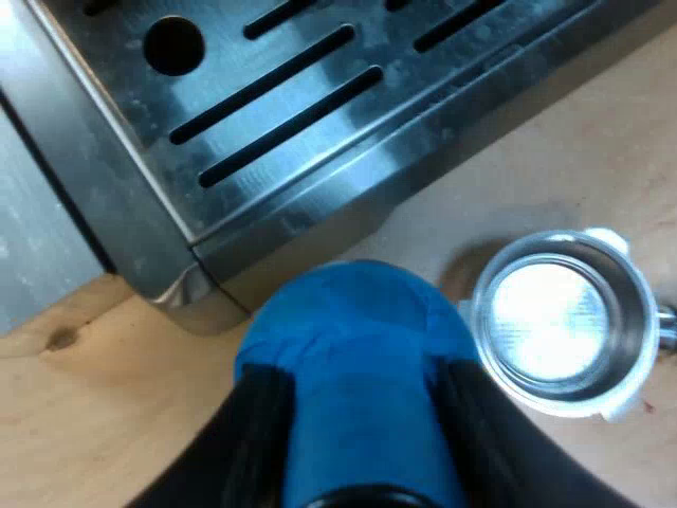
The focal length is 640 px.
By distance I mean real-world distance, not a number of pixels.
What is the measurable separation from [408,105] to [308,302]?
0.331ft

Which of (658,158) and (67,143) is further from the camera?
(658,158)

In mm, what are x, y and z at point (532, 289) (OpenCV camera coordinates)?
(65, 7, 227)

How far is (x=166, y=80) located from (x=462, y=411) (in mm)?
144

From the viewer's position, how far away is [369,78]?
19.8 cm

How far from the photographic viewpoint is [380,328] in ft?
0.374

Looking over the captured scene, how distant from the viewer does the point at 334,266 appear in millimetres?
126

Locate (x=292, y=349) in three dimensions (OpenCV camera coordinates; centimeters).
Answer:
(-1.0, 1.4, 11.3)

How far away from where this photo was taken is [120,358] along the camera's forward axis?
242 millimetres

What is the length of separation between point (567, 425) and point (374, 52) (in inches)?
6.10

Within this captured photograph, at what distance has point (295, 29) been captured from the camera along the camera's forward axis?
198mm

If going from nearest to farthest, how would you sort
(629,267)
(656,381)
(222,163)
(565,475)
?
(565,475)
(222,163)
(629,267)
(656,381)

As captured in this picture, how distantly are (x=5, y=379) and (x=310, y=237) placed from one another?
0.131 meters

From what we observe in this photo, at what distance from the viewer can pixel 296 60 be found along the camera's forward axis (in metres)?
0.197

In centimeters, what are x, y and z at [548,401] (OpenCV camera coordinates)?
(6.5, 4.2, 20.8)

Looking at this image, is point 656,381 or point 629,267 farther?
point 656,381

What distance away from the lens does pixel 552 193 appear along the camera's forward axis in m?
0.255

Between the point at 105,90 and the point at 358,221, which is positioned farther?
the point at 358,221

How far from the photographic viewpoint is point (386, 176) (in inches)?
7.88

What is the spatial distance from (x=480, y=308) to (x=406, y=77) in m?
0.078

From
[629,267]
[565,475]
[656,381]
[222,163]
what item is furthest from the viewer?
[656,381]

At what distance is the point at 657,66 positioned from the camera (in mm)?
261

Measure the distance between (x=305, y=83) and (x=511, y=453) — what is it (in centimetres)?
14.3
